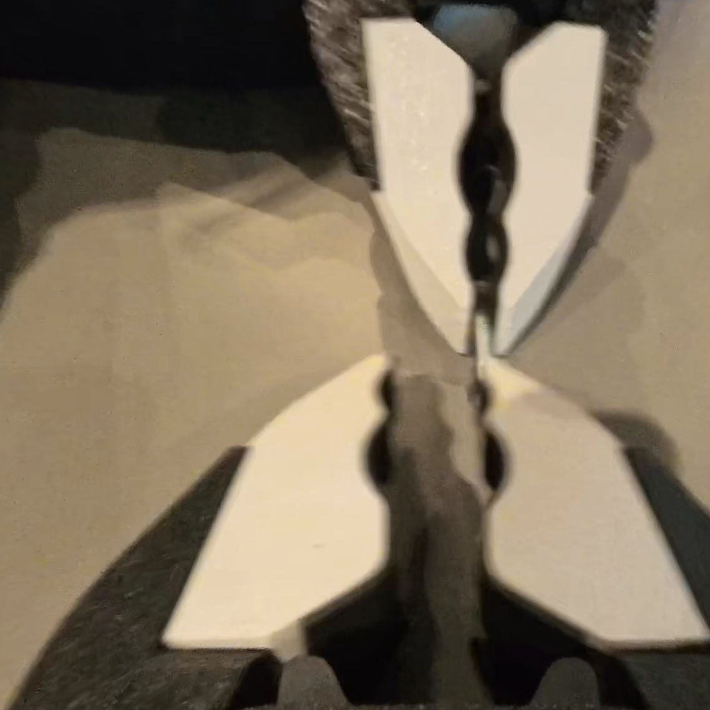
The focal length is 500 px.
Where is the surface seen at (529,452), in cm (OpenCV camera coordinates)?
(3.3, 1.8, 8.7)

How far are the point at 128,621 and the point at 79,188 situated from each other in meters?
0.214

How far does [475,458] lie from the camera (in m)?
0.151

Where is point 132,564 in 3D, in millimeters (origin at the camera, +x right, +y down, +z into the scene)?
(-30, 30, 75)

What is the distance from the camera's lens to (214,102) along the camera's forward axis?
254mm

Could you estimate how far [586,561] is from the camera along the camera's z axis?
6.4 cm

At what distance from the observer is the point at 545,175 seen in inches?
5.61

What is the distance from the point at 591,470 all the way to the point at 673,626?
30 mm

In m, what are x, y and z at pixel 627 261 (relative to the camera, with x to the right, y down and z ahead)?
(0.103, -0.034, 0.177)

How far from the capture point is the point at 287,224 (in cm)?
21.2

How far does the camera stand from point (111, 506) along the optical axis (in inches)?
6.51

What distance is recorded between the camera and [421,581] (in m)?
0.136

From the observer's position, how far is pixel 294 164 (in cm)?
22.7

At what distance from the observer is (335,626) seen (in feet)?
0.210
